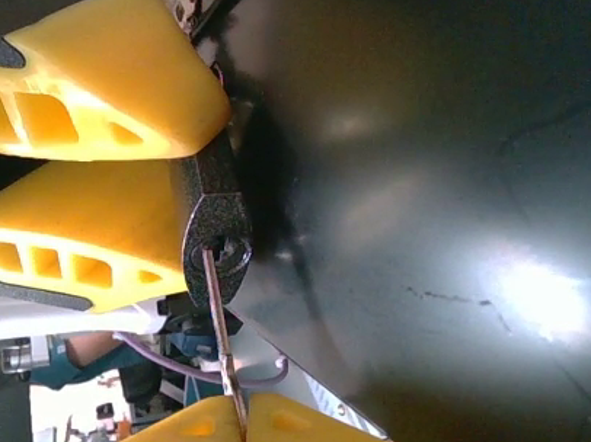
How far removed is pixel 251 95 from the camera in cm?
10.8

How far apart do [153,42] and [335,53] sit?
44 millimetres

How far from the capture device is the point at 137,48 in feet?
0.339

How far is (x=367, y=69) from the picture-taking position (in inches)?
2.83

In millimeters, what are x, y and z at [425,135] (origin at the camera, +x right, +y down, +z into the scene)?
(14, -9, 64)

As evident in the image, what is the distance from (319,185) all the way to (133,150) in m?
0.038

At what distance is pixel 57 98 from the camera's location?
0.097 metres

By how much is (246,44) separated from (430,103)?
5.3 centimetres

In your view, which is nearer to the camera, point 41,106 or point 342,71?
point 342,71

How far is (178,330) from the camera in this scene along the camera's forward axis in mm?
510

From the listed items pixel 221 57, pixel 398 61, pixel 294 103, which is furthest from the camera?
pixel 221 57

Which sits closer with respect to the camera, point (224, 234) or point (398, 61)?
point (398, 61)

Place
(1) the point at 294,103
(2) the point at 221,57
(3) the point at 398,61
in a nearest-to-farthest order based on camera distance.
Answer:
(3) the point at 398,61 → (1) the point at 294,103 → (2) the point at 221,57

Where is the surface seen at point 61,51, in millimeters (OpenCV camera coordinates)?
(-41, -30, 94)

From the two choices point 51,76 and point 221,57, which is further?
point 221,57

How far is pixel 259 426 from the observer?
7.9 cm

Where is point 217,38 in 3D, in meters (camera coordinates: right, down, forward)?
(-0.017, -0.039, 0.119)

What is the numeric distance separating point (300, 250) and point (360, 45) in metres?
0.038

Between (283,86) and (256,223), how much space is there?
0.030 meters

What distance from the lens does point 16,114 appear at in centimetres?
10.1

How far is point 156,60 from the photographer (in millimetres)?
105

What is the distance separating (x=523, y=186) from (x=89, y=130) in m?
0.077

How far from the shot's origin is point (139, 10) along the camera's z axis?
107 mm
